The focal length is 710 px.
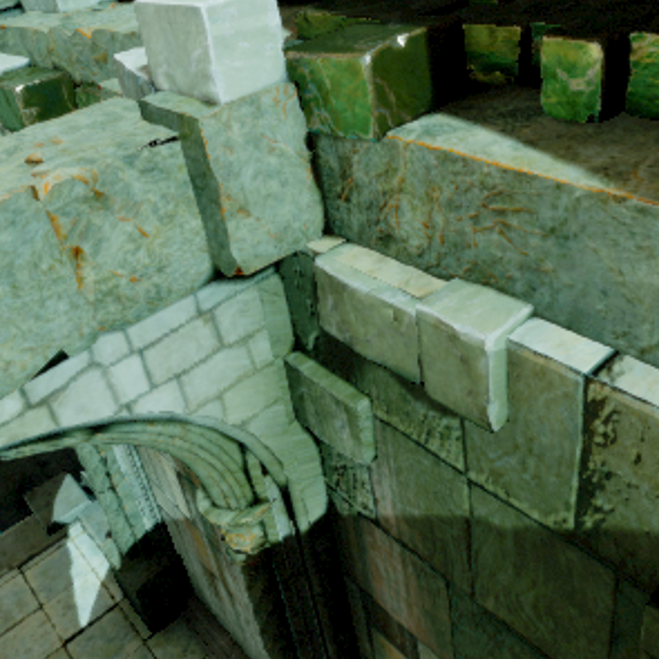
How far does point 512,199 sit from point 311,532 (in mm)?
2963

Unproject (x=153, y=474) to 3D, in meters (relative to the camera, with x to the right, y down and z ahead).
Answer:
(-2.08, 1.67, 8.67)

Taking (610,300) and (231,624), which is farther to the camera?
(231,624)

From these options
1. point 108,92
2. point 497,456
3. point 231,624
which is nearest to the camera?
point 497,456

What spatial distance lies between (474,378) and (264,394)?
1.55 meters

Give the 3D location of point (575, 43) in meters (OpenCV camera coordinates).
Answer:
(0.86, -1.01, 2.41)

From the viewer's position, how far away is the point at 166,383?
3509 millimetres

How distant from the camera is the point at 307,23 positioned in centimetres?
365

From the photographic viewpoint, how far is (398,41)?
276 centimetres

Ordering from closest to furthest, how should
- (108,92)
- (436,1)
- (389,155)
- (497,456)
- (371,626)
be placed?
(389,155), (497,456), (436,1), (108,92), (371,626)

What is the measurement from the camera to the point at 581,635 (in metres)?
3.26

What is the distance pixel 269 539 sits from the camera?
15.8 ft

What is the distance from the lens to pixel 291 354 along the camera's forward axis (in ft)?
13.2

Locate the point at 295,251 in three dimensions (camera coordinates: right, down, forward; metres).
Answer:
(-0.16, -0.39, 3.41)

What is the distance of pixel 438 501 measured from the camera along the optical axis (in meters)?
3.66

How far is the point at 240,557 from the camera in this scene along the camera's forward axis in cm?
488

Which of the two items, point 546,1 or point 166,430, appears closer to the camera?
point 546,1

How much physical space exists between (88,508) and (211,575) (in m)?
3.88

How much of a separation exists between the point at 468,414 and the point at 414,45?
4.94 feet

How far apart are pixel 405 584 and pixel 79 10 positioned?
16.5ft

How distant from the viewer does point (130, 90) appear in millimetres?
3821

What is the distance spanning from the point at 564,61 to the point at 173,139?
1604mm

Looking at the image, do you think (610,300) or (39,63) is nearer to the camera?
(610,300)
